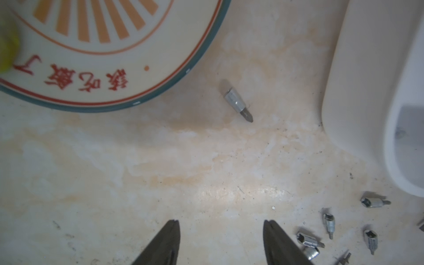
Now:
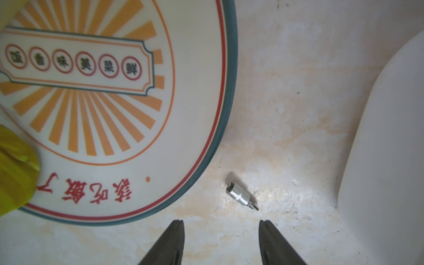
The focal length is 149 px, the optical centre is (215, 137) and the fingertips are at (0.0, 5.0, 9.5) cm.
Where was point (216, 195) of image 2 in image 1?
[213, 107]
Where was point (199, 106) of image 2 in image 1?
out of view
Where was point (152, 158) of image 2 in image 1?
[152, 48]
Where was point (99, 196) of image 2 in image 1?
[89, 85]
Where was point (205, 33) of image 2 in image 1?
out of view
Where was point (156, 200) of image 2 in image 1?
[151, 86]
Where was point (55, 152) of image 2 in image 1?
[39, 32]
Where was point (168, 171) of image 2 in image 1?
[169, 59]
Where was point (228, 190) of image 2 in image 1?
[224, 95]
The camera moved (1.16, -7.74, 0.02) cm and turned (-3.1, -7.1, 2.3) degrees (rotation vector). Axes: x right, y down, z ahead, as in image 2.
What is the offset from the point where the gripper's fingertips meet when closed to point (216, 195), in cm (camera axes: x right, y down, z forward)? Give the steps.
Same point in image 1: (213, 107)
Lens distortion: small
Without the rotation = (213, 107) rotated by (3.1, 7.1, -2.3) degrees = (230, 98)
Parallax in y = 98 − 195 = -97 px
Pixels from centre = 98 − 137 = -39 px
Depth = (focal length × move down − pixels from centre × move ahead) ÷ parallax = (149 × (-7.74) − (-39) × 0.02) ÷ (-97) = (-1153.26 − (-0.78)) ÷ (-97) = -1152.48 ÷ (-97) = 11.9 cm
Right of the camera ≈ 0.1 cm
Down from the camera ≈ 4.4 cm
From the fingertips = (right, down, depth) − fingertips = (0.1, 4.4, 11.9) − (0.0, 5.0, 9.5) = (0.1, -0.6, 2.4) cm
Is that point where the fingertips would close? no
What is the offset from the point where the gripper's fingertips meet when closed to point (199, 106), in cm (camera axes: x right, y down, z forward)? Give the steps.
Same point in image 1: out of view, so can't triangulate
Estimated depth ≈ 9.0 cm
Right of the camera ≈ -0.9 cm
Down from the camera ≈ -1.7 cm
From the fingertips = (right, down, depth) − fingertips = (-0.9, -1.7, 9.0) − (0.0, 5.0, 9.5) = (-0.9, -6.7, -0.5) cm
Is that point where the fingertips would close? no
